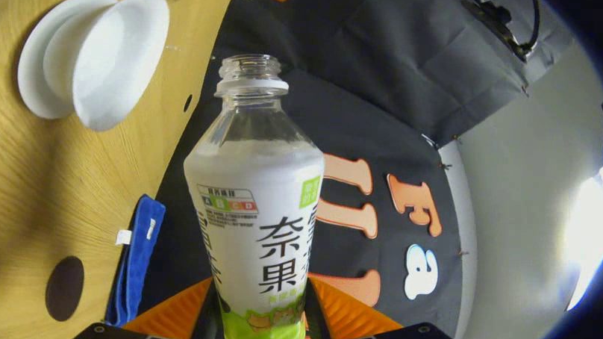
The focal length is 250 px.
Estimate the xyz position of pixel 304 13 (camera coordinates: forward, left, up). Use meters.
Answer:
(0.733, -0.045, 0.664)

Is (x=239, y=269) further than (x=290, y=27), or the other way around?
(x=290, y=27)

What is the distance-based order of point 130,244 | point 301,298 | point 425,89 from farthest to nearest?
1. point 425,89
2. point 130,244
3. point 301,298

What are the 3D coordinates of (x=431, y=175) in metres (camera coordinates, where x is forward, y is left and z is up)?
(1.241, -0.755, -0.030)

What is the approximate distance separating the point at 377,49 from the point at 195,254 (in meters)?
1.083

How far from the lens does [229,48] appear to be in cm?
72.8

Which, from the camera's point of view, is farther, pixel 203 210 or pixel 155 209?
pixel 155 209

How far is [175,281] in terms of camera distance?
0.443 m

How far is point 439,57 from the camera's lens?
3.272 feet

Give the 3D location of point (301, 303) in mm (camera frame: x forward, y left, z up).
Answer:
(113, -3, -83)

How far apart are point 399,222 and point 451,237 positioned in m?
0.524

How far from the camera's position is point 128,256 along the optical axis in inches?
12.75

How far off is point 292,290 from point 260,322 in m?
0.029

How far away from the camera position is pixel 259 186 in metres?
0.078

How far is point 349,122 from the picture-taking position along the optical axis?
98.1 cm

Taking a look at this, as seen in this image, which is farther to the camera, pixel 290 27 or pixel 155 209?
pixel 290 27

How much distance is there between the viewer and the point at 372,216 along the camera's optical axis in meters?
0.799

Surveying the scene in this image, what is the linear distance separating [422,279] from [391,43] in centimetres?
112.9

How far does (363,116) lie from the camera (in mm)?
1065

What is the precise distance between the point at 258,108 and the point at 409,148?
4.136ft

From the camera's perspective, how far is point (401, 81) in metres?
1.046

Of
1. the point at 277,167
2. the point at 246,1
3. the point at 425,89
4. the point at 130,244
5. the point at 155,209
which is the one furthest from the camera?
the point at 425,89

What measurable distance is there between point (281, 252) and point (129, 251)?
0.404 metres
